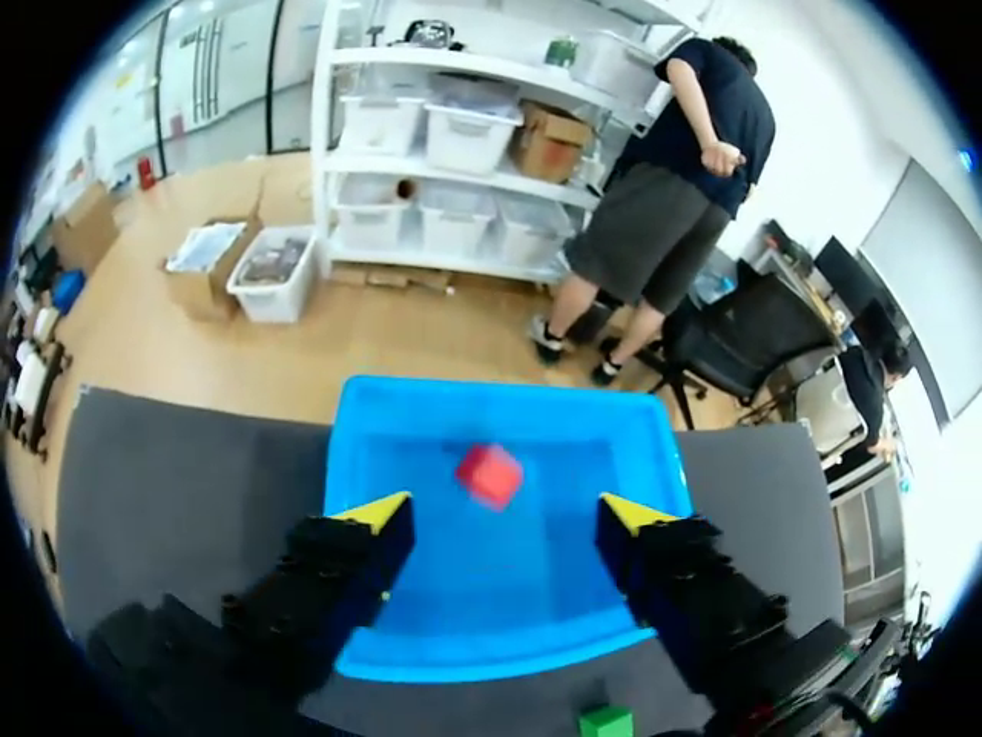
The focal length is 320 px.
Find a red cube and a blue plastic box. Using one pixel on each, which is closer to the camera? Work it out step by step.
Red cube: at (488, 475), depth ~ 20.2 cm
Blue plastic box: at (462, 622), depth ~ 17.1 cm
Comparison: 17.1 < 20.2
Closer: blue plastic box
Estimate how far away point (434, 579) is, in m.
0.184
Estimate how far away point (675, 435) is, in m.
0.318
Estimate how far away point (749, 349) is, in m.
0.859
